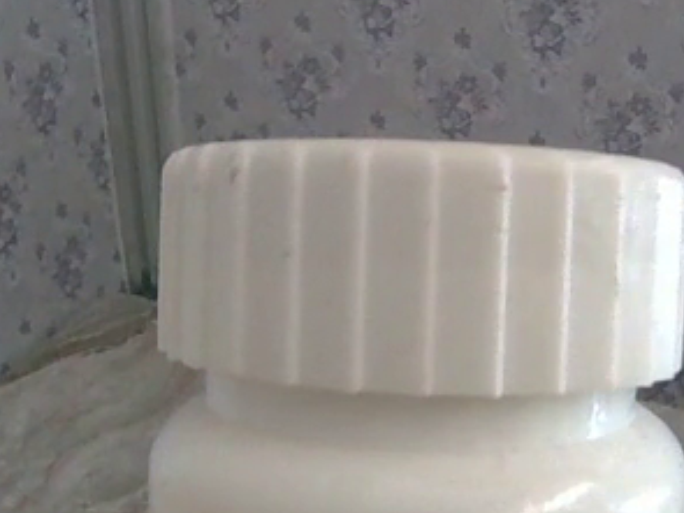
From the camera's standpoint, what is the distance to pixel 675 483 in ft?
0.207

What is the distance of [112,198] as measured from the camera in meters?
0.728

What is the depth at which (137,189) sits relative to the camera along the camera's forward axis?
732mm

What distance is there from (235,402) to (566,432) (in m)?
0.022

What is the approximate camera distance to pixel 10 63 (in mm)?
598

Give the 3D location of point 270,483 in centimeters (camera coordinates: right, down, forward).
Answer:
(-0.4, 1.4, 5.8)

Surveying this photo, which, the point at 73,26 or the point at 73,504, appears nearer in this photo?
the point at 73,504

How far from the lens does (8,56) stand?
595 millimetres

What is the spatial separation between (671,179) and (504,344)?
19 mm

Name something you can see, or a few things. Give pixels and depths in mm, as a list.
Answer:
- white vitamin bottle [418,500]: 54 mm

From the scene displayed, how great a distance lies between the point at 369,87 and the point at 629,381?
60.6cm

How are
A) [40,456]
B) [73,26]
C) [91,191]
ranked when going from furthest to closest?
[91,191], [73,26], [40,456]

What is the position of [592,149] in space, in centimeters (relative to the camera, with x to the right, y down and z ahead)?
(17.0, -7.2, 61.0)

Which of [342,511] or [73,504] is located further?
[73,504]

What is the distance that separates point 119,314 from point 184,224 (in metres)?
0.654

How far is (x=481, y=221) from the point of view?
0.177 ft

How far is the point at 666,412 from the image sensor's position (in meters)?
0.589

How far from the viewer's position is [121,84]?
0.692 m
